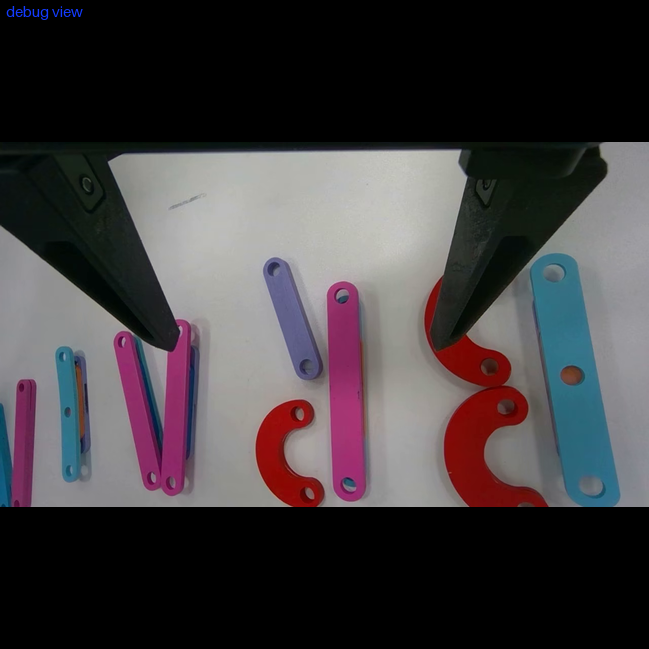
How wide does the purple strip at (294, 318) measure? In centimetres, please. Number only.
2.0

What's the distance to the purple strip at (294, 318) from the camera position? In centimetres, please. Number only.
21.8

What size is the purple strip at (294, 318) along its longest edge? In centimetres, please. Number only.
8.8

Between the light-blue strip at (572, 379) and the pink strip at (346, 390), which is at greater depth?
pink strip

